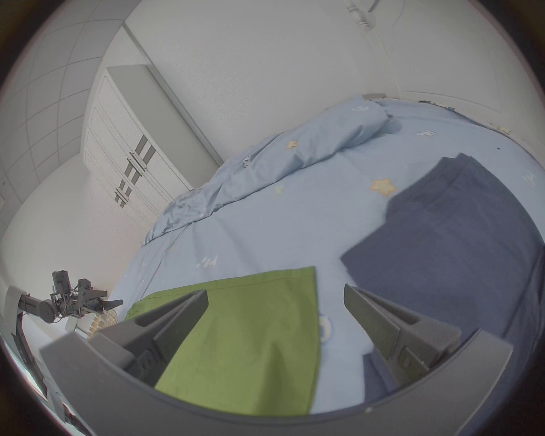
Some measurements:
Depth of the spot at (192, 145) from the viewer?

1.248 metres

If I'm looking through this camera, how far away is the spot at (328, 130)?

0.327 metres

The spot at (220, 109) vs the spot at (328, 348): is the first one farther from the camera? (Y/N)

Y

Please tell me whether the spot at (160, 182) or the spot at (370, 325) is farther from the camera.

the spot at (160, 182)

